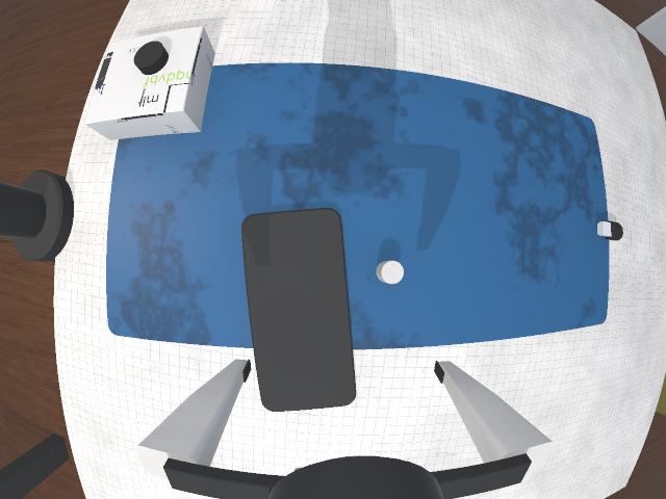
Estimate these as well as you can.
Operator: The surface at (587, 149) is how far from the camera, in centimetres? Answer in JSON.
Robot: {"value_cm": 27.4}
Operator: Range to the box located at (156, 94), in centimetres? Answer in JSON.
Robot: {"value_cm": 19.8}
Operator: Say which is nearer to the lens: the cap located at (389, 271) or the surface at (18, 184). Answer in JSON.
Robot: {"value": "cap located at (389, 271)"}
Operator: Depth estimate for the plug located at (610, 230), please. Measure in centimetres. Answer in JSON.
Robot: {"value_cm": 25.7}
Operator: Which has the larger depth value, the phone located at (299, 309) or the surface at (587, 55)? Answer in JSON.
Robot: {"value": "surface at (587, 55)"}
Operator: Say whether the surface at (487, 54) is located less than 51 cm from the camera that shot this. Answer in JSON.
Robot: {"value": true}
